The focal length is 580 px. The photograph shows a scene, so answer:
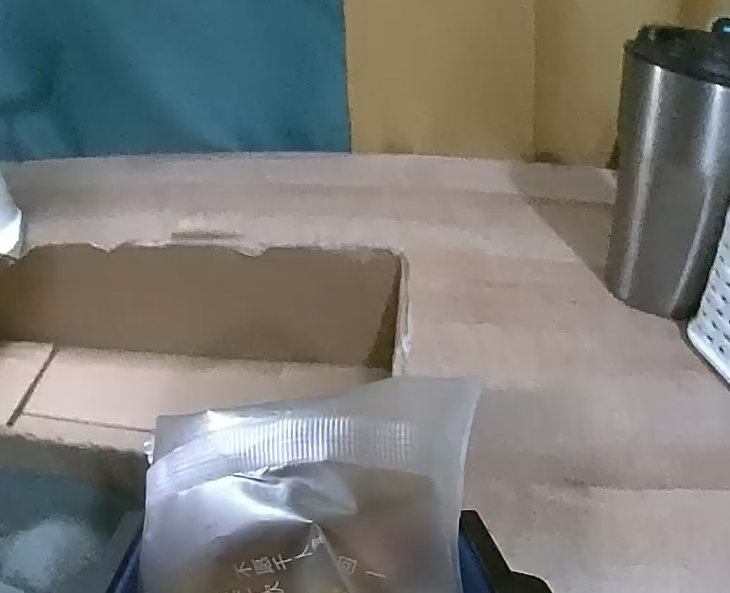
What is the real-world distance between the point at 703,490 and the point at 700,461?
18 millimetres

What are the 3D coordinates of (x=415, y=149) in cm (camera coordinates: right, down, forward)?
(4.7, -13.5, 52.1)

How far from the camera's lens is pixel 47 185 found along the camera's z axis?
50.1cm

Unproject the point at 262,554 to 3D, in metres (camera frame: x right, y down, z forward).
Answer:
(-0.017, 0.044, 0.091)

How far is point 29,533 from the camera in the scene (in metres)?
0.158

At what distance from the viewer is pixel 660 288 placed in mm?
322

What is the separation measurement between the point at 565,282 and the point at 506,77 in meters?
0.200

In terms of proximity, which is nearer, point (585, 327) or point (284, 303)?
point (284, 303)

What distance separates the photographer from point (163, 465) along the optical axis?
10.5 cm

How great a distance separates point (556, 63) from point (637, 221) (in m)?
0.206

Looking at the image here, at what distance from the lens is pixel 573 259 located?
1.257 feet

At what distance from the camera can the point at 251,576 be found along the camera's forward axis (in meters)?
0.090

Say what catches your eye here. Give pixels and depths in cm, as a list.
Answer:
- silver snack pouch (299, 534): 9.2 cm

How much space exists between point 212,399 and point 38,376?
107mm

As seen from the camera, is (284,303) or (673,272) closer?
(284,303)

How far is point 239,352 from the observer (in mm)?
294

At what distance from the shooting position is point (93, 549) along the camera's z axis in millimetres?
160

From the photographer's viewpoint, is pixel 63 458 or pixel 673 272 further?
pixel 673 272
